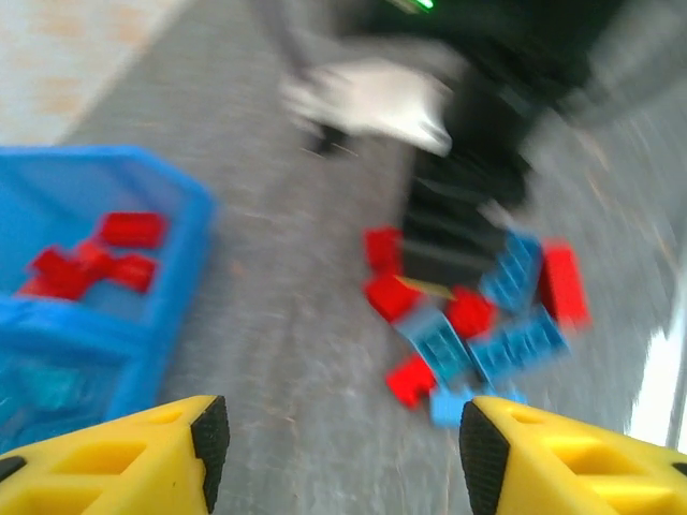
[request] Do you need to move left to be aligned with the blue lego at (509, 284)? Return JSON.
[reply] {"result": false}
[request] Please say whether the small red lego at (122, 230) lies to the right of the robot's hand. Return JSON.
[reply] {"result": false}
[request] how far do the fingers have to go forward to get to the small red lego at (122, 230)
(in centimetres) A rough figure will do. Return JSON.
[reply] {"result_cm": 33}
